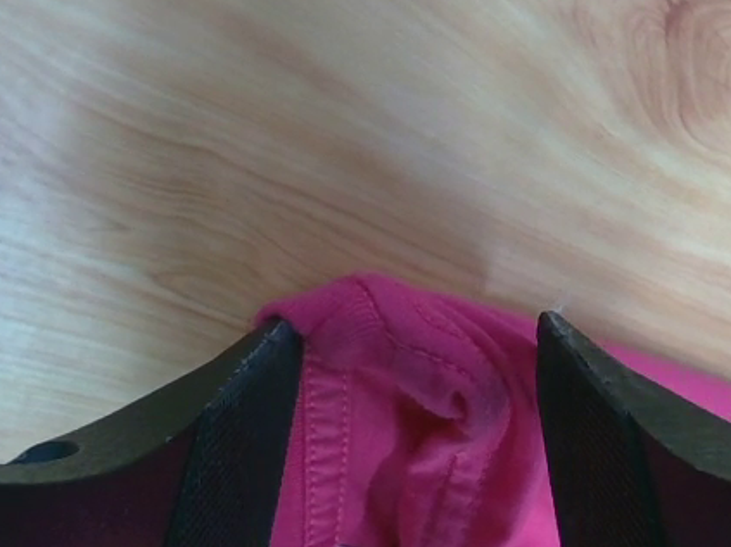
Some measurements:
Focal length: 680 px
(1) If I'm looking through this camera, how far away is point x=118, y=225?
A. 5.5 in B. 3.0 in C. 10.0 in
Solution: A
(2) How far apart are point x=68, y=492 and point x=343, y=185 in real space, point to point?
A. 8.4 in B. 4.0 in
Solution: B
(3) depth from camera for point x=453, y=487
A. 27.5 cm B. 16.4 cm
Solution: B
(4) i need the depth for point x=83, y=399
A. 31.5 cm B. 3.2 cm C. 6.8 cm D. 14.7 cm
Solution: D
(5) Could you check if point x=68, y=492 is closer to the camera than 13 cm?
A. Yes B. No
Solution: A
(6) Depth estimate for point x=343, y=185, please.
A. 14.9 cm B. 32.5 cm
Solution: A
